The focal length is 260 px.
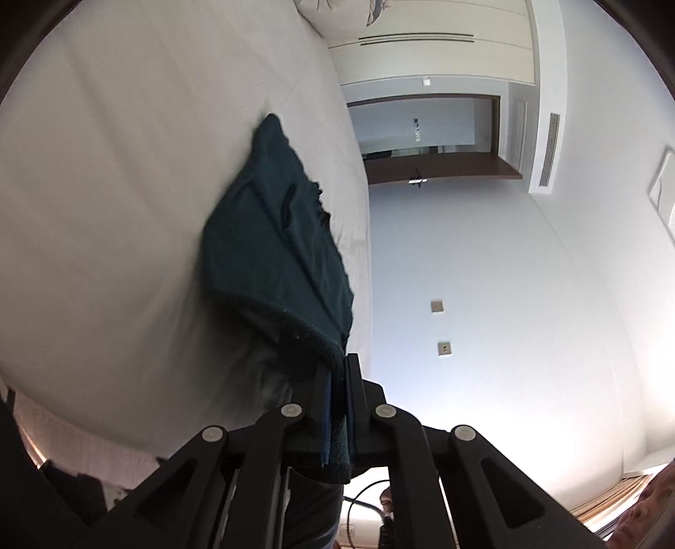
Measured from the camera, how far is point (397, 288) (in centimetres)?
195.9

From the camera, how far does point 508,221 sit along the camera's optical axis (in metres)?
1.971

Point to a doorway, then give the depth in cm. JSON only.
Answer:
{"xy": [426, 134], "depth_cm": 309.0}

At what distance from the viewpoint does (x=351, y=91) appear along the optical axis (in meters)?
1.985

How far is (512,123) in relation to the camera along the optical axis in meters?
2.006

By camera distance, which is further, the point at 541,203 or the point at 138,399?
the point at 541,203

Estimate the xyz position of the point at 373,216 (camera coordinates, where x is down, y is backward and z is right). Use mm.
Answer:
(-741, -2398, 347)

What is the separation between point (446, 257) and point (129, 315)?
2.123 meters

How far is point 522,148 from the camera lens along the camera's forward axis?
6.594 ft

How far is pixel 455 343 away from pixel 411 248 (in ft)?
2.916

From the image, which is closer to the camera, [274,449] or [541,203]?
[274,449]

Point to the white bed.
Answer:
(106, 190)

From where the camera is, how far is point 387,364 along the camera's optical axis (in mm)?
1681

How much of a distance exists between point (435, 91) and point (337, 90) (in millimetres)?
1850

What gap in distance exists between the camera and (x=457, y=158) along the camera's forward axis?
7.931ft

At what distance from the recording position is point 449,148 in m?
3.366

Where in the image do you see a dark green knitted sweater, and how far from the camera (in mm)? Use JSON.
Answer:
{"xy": [270, 237], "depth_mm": 314}

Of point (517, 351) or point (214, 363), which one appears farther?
point (517, 351)

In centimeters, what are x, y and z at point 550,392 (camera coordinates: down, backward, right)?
(66.2, -119.9, 142.8)

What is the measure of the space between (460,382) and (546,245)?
1.515 metres
